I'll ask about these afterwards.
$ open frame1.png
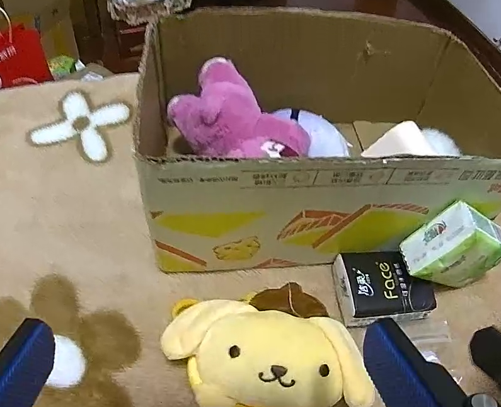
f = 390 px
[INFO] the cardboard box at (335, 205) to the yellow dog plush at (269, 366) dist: 89 millimetres
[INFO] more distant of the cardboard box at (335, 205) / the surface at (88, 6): The surface at (88, 6)
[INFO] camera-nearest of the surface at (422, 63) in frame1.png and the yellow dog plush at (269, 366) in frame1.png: The yellow dog plush at (269, 366) in frame1.png
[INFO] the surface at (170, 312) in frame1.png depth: 231 millimetres
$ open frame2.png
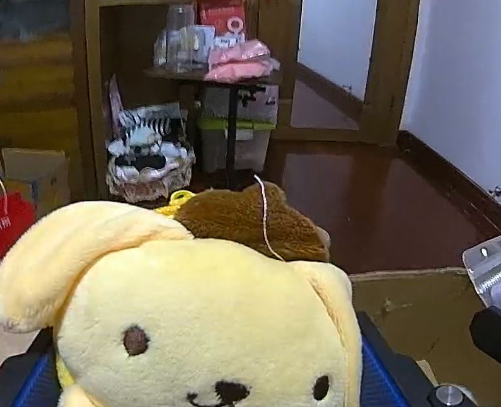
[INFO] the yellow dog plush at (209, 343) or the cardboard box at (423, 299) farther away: The cardboard box
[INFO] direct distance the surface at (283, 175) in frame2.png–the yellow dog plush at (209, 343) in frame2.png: 1585 millimetres
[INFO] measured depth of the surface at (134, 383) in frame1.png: 203 millimetres
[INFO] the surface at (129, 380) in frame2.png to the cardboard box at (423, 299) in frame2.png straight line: 251 millimetres
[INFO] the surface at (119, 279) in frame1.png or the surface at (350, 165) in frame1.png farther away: The surface at (119, 279) in frame1.png
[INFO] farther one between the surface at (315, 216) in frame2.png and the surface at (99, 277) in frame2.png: The surface at (315, 216) in frame2.png
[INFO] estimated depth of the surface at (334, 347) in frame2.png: 89 millimetres
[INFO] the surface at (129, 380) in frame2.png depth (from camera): 77 millimetres
